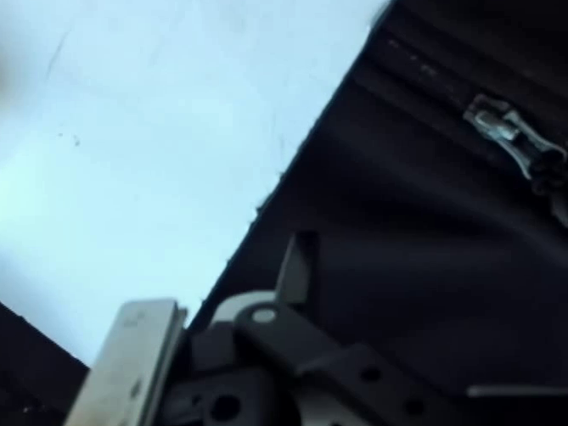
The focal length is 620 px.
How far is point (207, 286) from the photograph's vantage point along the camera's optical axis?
19.5 centimetres

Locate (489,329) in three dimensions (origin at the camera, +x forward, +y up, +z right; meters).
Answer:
(0.177, -0.034, 0.060)

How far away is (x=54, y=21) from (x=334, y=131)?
83mm

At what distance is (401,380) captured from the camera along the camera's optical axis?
0.089 m

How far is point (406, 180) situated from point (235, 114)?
50 mm

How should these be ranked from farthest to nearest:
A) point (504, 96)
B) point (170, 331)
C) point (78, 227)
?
point (78, 227), point (504, 96), point (170, 331)

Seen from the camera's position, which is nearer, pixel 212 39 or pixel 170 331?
pixel 170 331

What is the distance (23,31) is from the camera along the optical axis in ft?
0.611

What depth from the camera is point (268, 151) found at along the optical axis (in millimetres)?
172

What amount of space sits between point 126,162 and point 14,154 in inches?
1.48

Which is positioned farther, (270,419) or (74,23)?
(74,23)

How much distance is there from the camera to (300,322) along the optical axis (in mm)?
113

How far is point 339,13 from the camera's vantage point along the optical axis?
0.499 ft

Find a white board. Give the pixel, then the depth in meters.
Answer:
(178,53), 0.171 meters

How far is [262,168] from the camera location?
17.5 centimetres

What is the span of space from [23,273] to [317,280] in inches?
4.64

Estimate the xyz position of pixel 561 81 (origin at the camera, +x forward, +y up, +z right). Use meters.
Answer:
(0.144, 0.032, 0.068)

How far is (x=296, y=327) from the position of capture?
0.111 m
